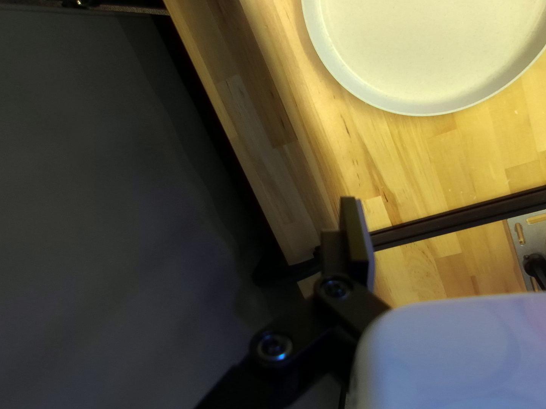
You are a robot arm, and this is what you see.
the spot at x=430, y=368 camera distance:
6.4 cm
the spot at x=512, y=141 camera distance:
41.4 cm
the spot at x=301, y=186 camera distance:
50.8 cm
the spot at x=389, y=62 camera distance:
42.0 cm
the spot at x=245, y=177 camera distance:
53.1 cm
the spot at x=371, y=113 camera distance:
44.8 cm
